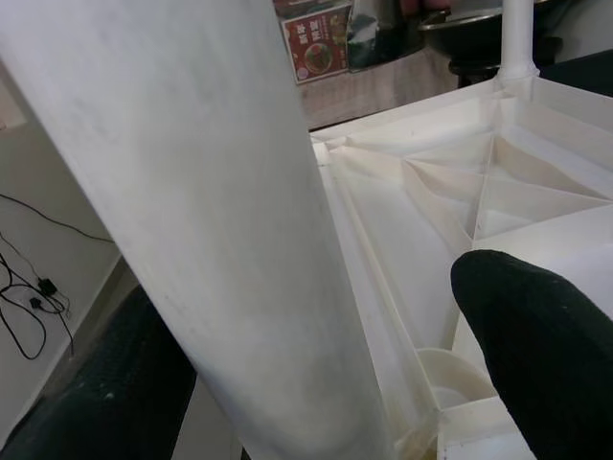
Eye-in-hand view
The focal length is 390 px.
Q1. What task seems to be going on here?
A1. It looks like a white plastic piece of furniture is being put together or taken apart.

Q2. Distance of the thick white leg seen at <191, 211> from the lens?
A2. It's about 2.2 in away.

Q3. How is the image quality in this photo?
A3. The image is somewhat soft and grainy, with dull indoor lighting.

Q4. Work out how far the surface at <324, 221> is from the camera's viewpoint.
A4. 2.7 in from the camera.

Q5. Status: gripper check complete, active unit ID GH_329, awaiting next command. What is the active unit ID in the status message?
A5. GH_329

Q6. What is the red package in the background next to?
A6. A dark, shiny bag or container

